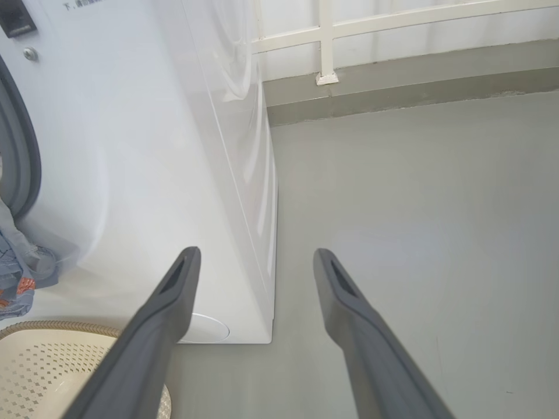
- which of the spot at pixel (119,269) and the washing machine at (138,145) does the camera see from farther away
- The spot at pixel (119,269), I'd say.
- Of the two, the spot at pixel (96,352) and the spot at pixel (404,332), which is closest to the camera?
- That's the spot at pixel (96,352).
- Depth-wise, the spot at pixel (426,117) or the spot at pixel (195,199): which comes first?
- The spot at pixel (195,199), by the look of it.
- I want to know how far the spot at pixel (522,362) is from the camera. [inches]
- Looks like 14 inches.
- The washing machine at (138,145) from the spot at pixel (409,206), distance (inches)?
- 22 inches or so.
